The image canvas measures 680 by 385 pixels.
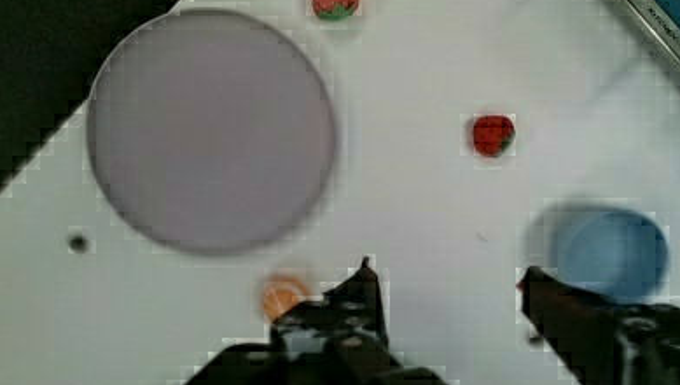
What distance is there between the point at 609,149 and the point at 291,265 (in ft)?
1.157

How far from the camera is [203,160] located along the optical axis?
53.7 cm

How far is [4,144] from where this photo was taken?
3.996 ft

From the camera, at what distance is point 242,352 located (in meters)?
0.105

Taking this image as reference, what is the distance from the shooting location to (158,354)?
0.553 m

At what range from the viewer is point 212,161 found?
0.537 metres

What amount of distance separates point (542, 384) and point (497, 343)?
0.061 meters

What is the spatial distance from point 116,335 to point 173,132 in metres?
0.214

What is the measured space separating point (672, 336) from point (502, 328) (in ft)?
1.528

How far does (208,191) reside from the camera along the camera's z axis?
1.770ft

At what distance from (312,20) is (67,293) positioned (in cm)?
37.4

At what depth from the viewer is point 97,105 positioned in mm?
533

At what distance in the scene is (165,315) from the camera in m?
0.554

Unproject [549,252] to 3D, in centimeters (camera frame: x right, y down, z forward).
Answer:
(21.8, 6.3, 55.8)

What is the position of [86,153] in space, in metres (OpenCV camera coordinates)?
(-0.259, -0.040, 0.557)

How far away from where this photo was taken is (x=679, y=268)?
0.558m

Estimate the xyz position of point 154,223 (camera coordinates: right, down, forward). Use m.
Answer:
(-0.183, 0.030, 0.538)

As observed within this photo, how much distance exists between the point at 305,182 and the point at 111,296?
22.9 centimetres
